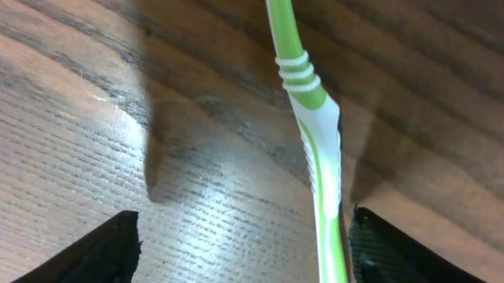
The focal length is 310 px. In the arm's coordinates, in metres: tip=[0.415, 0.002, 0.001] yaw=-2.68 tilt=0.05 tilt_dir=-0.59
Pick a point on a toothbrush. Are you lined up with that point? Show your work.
Toothbrush: at (316, 107)
Where the gripper would land: (236, 201)
Gap right in the image ≈ 0.023 m
Gap up in the image ≈ 0.037 m
Image right, in the arm's axes = (cos(yaw), sin(yaw)) = (cos(-2.68), sin(-2.68)) = (-0.895, -0.445)
Image up, in the arm's axes = (-sin(yaw), cos(yaw)) = (0.445, -0.895)
Move = gap right * image right + gap up * image up = 0.023 * (-0.895, -0.445) + 0.037 * (0.445, -0.895) = (-0.004, -0.043) m
Goal = tip + move = (0.415, 0.002) + (-0.004, -0.043) = (0.411, -0.041) m
Length of the move = sqrt((-0.004)^2 + (-0.043)^2) = 0.043 m
Lined up (within 0.02 m)? 0.043 >= 0.02, so no
